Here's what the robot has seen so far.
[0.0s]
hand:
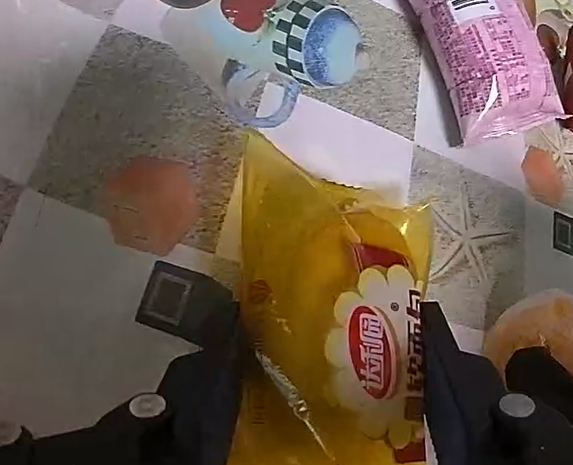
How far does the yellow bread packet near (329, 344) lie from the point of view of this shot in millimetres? 102 mm
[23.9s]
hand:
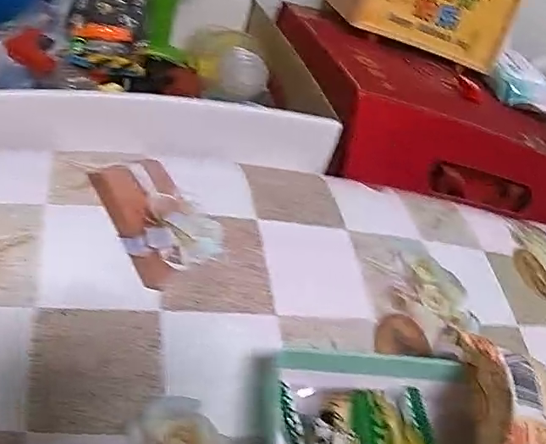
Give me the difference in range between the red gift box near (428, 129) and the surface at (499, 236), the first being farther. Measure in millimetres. 61 mm
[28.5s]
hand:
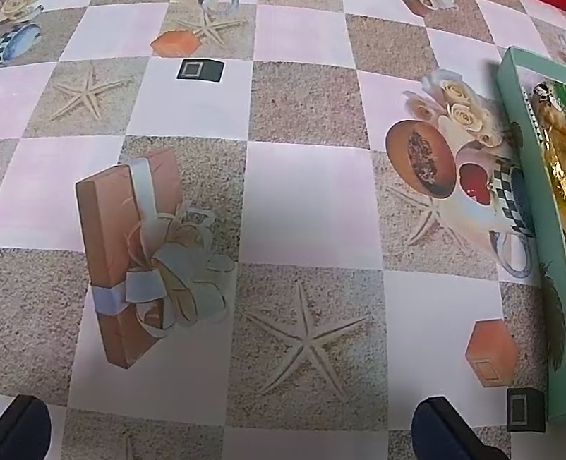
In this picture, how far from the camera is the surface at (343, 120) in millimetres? 223 mm
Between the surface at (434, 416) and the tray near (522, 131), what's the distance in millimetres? 192 mm
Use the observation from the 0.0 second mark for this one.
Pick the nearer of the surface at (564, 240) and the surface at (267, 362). The surface at (267, 362)
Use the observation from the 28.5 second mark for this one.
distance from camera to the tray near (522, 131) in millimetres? 221 mm
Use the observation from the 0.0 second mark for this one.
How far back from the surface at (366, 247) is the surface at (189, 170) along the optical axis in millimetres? 37 mm
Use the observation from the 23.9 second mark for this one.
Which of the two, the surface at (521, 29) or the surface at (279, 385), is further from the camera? The surface at (521, 29)
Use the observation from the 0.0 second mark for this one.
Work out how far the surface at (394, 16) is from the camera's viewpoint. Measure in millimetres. 198 mm
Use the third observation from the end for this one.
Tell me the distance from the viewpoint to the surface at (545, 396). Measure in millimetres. 133 mm
